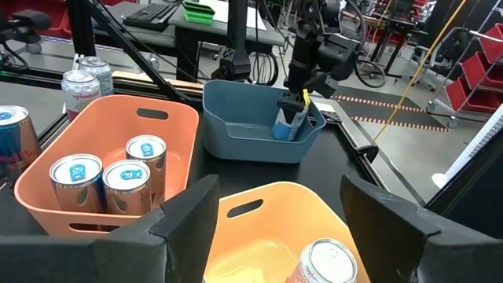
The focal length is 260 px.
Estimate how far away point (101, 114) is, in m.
0.45
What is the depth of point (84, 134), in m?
0.40
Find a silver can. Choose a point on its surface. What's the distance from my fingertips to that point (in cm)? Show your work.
Where the fingertips would meet: at (279, 185), depth ≈ 10.9 cm
Silver can: at (327, 266), depth ≈ 27.8 cm
Forward = object depth − fingertip depth = 27.8 − 10.9 = 16.9 cm
Right of the fingertips ≈ 6.9 cm
Down from the fingertips ≈ 11.7 cm
Total distance = √(forward² + right² + down²) = √(16.9² + 6.9² + 11.7²) = 21.7 cm
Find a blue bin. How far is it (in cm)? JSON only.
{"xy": [240, 104], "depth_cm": 68.3}
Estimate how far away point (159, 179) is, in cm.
37.3
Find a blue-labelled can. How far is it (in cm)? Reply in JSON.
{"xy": [20, 146], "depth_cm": 35.5}
